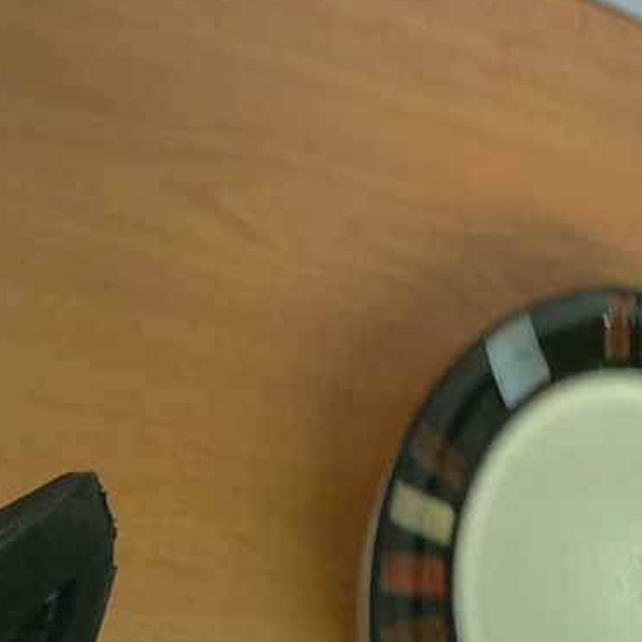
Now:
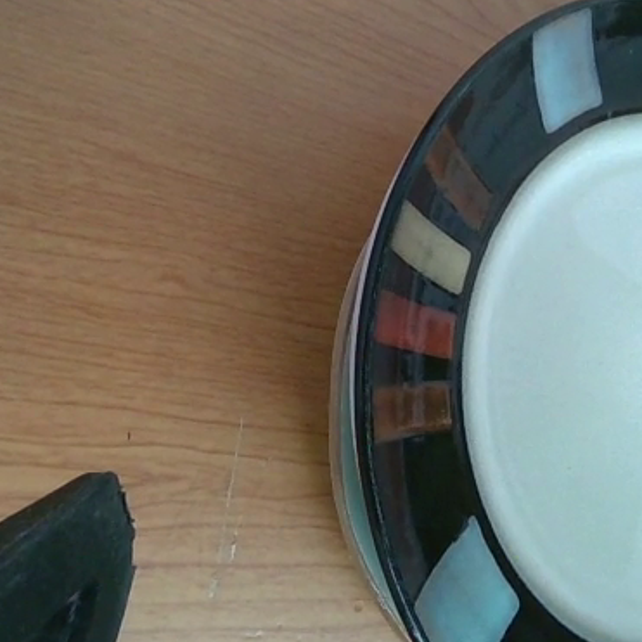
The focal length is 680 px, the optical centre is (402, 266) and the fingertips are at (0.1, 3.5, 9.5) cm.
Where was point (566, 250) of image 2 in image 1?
[534, 491]
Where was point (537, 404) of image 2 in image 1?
[520, 624]
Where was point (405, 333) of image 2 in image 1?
[405, 581]
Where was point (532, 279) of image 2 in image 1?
[507, 520]
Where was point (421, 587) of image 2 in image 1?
out of view
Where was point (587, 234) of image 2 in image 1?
[550, 476]
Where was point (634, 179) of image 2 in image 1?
[586, 425]
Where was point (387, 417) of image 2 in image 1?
out of view
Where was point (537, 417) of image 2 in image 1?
[521, 636]
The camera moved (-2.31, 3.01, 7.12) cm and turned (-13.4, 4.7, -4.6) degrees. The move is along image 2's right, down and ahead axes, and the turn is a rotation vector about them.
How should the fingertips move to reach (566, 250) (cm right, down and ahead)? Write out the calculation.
Same point in image 1: (534, 491)
Lens distortion: small
Without the rotation = (534, 491) rotated by (13.4, -4.7, 4.6) degrees = (461, 330)
Disparity in x = 461 − 566 = -105 px
Pixels from centre = 461 − 402 = 59 px
Depth = (focal length × move right − pixels from centre × move ahead) ÷ disparity = (680 × (-2.31) − 59 × 7.12) ÷ (-105) = (-1570.8 − 420.08) ÷ (-105) = -1990.88 ÷ (-105) = 19.0 cm
Right of the camera = (x − centre x) × depth ÷ focal length = (566 − 402) × 19.0 ÷ 680 = 4.6 cm
Down from the camera = (y − centre y) × depth ÷ focal length = (250 − 266) × 19.0 ÷ 680 = -0.4 cm
From the fingertips = (right, down, depth) − fingertips = (4.6, -0.4, 19.0) − (0.1, 3.5, 9.5) = (4.5, -3.9, 9.5) cm
Would closing now pinch that exact spot? no
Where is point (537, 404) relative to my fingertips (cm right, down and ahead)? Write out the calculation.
Same point in image 1: (520, 624)
Lens distortion: small
Without the rotation = (520, 624) rotated by (13.4, -4.7, 4.6) degrees = (435, 443)
Disparity in x = 435 − 537 = -102 px
Pixels from centre = 435 − 402 = 33 px
Depth = (focal length × move right − pixels from centre × move ahead) ÷ disparity = (680 × (-2.31) − 33 × 7.12) ÷ (-102) = (-1570.8 − 234.96) ÷ (-102) = -1805.76 ÷ (-102) = 17.7 cm
Right of the camera = (x − centre x) × depth ÷ focal length = (537 − 402) × 17.7 ÷ 680 = 3.5 cm
Down from the camera = (y − centre y) × depth ÷ focal length = (404 − 266) × 17.7 ÷ 680 = 3.6 cm
From the fingertips = (right, down, depth) − fingertips = (3.5, 3.6, 17.7) − (0.1, 3.5, 9.5) = (3.4, 0.1, 8.2) cm
Would closing now pinch that exact spot? no
